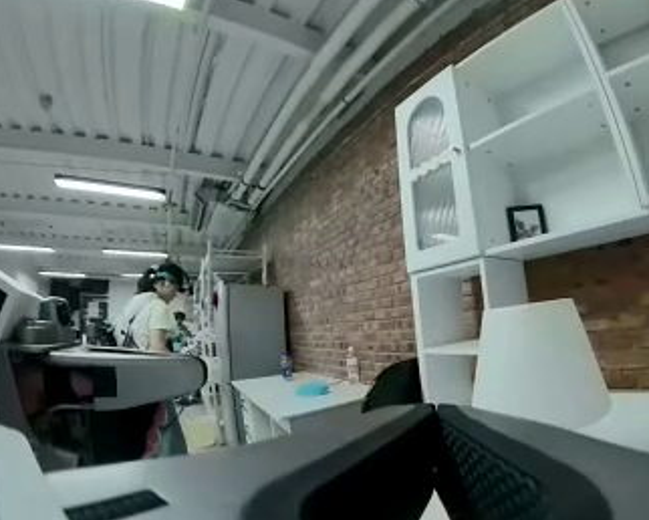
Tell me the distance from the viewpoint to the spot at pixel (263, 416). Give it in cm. ~190.2 cm.
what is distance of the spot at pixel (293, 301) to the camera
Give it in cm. ~282.0 cm.
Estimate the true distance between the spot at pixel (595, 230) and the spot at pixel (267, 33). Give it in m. ~1.944 m.
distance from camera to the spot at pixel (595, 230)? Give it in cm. ~47.0 cm.
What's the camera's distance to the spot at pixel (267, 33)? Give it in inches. ~63.9 in.
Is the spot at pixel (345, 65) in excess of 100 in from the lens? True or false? False.
